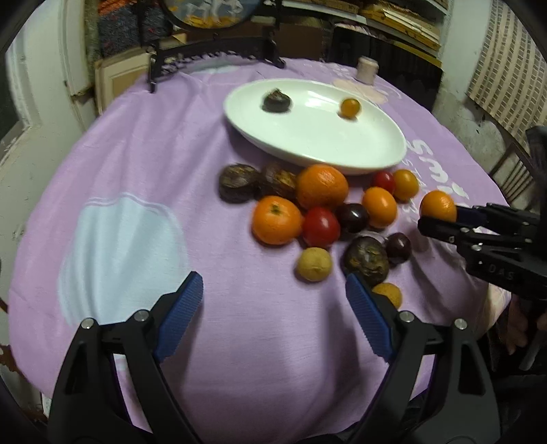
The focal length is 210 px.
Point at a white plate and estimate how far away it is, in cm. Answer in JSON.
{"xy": [310, 134], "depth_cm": 25.8}
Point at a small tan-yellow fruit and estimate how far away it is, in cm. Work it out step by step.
Pixel: (314, 265)
Edges: (299, 257), (330, 272)
Span in the image = √((330 − 299)² + (272 − 257)²) = 34 px
True span ≈ 2.4 cm
Distance = focal length × true span ÷ span in the image = 210 × 2.4 ÷ 34 = 14.8 cm
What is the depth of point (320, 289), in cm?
14.2
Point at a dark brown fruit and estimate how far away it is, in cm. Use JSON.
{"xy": [365, 256], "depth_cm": 14.2}
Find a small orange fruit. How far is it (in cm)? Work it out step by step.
Pixel: (276, 218)
Edges: (252, 218), (301, 222)
Span in the image = √((301 − 252)² + (222 − 218)²) = 49 px
True span ≈ 3.7 cm
Distance = focal length × true span ÷ span in the image = 210 × 3.7 ÷ 49 = 15.9 cm
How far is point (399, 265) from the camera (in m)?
0.161
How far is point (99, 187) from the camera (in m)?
0.177
